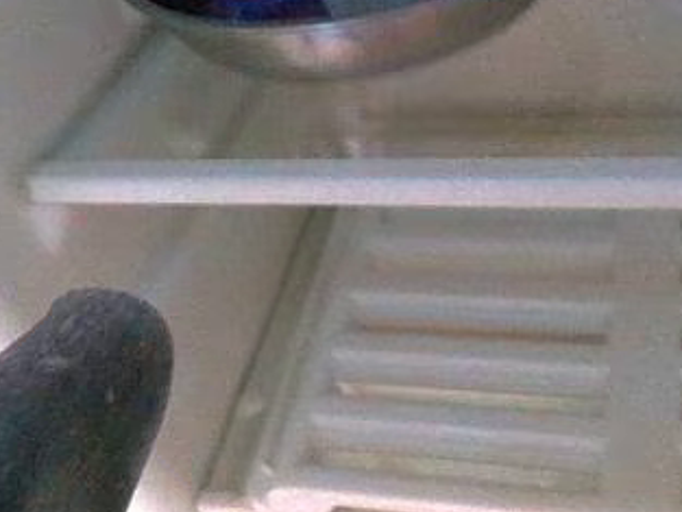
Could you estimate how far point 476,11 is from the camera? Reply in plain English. Maybe 23.9cm.
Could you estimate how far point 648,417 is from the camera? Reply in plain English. Maybe 32.3cm.
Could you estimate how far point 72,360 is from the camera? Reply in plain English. Maybe 8.0cm.
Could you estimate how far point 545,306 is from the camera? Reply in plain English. Maybe 37.5cm.
